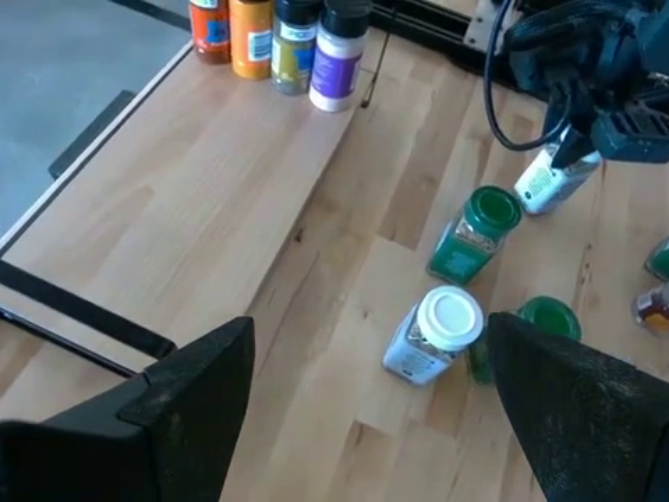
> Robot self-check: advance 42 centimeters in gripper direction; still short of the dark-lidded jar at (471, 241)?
no
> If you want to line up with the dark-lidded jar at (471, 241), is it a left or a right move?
right
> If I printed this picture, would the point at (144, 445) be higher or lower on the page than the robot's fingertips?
lower
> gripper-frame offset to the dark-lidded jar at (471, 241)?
11.5 centimeters right; 6.6 centimeters down; 27.0 centimeters forward
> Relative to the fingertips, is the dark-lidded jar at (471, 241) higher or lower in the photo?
higher
